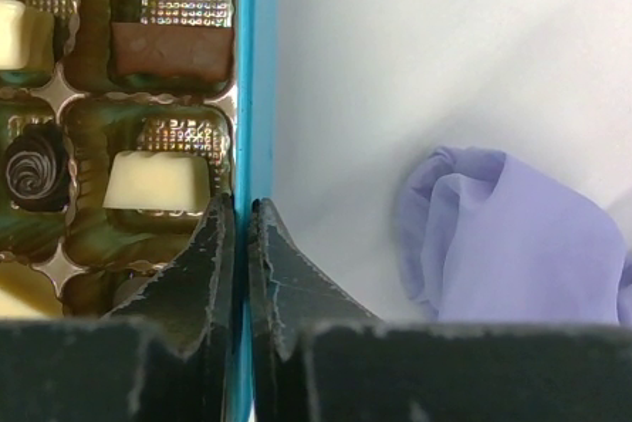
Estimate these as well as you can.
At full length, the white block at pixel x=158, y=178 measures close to 29 mm.
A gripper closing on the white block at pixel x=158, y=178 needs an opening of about 16 mm.
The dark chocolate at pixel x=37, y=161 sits 181 mm from the camera.
